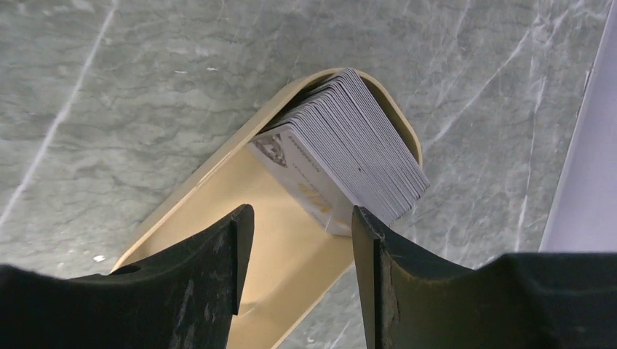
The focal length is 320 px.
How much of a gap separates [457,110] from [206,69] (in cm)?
19.1

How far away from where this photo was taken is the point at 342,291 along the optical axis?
0.819ft

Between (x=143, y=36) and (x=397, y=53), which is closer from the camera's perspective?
(x=143, y=36)

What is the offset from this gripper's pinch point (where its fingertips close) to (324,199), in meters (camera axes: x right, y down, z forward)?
(0.012, -0.003, 0.037)

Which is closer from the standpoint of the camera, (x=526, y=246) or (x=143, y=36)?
(x=143, y=36)

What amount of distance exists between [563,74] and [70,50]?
375 mm

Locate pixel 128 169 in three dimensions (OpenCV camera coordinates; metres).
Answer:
(-0.105, -0.002, 0.177)

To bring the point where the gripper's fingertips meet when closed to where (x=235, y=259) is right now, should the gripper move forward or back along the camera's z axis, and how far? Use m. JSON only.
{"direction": "back", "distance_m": 0.034}

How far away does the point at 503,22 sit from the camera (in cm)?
25.1

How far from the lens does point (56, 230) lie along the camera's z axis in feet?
0.56

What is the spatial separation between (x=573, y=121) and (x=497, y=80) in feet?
0.38

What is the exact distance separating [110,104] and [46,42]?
0.04 m

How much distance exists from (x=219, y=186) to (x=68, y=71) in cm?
9.6

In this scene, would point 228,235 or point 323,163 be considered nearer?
point 228,235

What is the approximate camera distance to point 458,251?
0.938ft

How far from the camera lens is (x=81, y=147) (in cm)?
16.7

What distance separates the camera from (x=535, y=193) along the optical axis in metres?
0.31

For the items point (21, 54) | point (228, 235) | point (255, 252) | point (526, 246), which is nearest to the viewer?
point (228, 235)

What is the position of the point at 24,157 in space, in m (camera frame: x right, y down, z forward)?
(-0.148, -0.008, 0.159)

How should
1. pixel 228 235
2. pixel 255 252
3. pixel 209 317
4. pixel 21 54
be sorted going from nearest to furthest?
pixel 209 317 < pixel 228 235 < pixel 21 54 < pixel 255 252

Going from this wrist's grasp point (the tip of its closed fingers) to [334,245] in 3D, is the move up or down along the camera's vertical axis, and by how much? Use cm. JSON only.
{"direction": "down", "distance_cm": 3.1}

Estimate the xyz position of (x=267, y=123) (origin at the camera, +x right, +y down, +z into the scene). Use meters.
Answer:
(-0.025, -0.026, 0.167)

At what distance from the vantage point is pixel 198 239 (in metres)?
0.10

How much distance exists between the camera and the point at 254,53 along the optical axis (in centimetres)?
18.8

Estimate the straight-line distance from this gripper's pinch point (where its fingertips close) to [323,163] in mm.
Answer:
27

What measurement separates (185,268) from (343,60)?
0.17 m

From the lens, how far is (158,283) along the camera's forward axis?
0.06 metres
